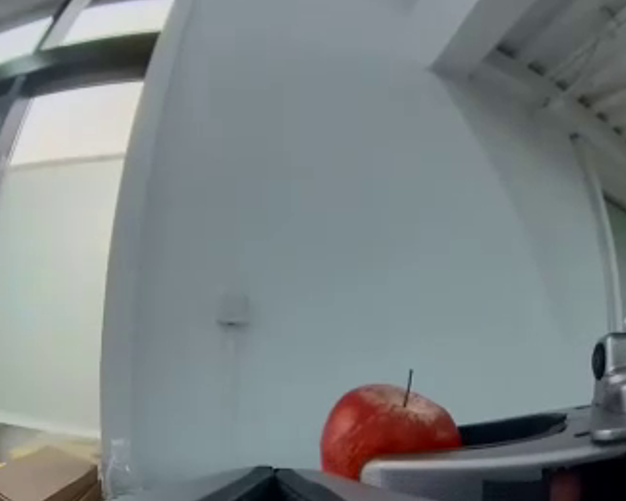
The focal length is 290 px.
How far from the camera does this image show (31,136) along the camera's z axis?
1095mm

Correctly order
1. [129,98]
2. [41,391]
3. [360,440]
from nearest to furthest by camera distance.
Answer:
[360,440], [41,391], [129,98]

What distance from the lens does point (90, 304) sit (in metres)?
0.910

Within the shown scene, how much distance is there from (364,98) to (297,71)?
0.866 feet

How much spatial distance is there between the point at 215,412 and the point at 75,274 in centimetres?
83.5

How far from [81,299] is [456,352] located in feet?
4.535

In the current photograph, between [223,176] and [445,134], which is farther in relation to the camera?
[445,134]

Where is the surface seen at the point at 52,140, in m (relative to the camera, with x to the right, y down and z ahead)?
(-1.227, -0.630, 1.110)

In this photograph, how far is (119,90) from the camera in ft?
4.194

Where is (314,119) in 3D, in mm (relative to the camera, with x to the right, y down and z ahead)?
(13, -452, 1006)

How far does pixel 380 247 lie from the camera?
905 mm

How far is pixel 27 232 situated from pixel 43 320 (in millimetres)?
419

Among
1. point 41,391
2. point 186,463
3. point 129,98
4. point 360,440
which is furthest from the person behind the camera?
point 129,98

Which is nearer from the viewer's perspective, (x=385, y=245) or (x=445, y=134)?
(x=385, y=245)

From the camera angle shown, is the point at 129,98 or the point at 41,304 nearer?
the point at 41,304

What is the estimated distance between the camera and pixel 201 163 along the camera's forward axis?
85.7 centimetres

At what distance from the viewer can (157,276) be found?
0.719 metres

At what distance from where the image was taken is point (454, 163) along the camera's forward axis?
1114mm

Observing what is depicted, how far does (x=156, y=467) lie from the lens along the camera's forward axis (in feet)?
1.783

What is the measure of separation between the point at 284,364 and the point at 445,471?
0.691 metres

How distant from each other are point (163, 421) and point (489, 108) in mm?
1835

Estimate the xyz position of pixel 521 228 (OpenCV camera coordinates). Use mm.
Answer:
(861, -128, 1125)

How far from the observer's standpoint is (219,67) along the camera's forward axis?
1.002 metres
